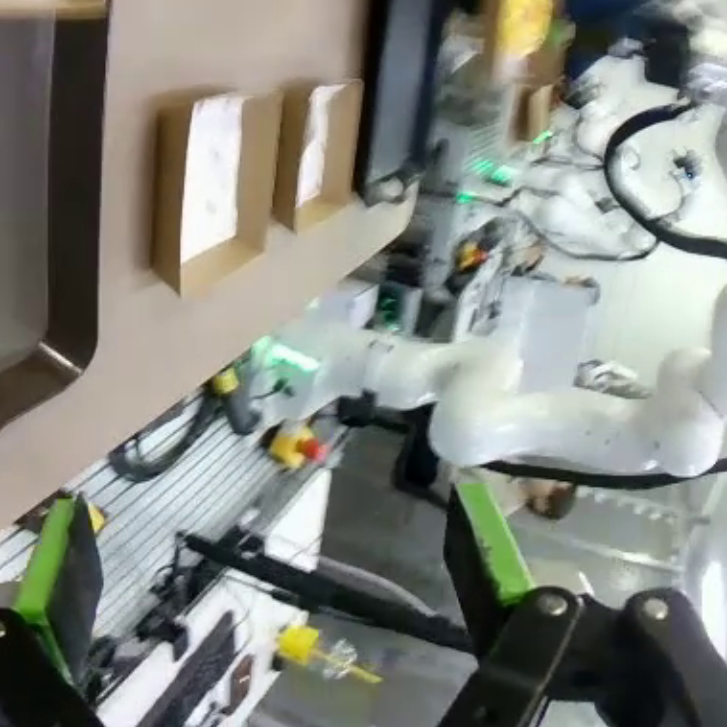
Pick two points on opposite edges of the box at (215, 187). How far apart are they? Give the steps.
Real size ~ 15.6 cm
Edges: (210, 288), (221, 90)
Apparent size = sqrt((221 - 210)**2 + (288 - 90)**2) = 198 px
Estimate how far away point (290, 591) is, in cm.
82.5
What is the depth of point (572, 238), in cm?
362.1
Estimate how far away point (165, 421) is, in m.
0.87
